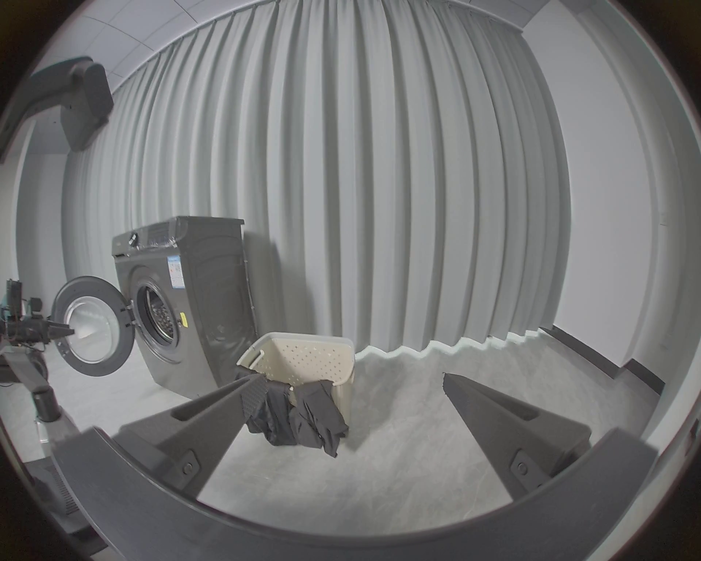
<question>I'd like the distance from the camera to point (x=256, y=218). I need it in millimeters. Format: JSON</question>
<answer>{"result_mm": 986}</answer>
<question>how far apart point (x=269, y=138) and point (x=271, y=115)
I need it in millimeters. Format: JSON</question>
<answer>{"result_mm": 161}</answer>
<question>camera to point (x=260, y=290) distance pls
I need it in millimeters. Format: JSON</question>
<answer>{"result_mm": 1069}</answer>
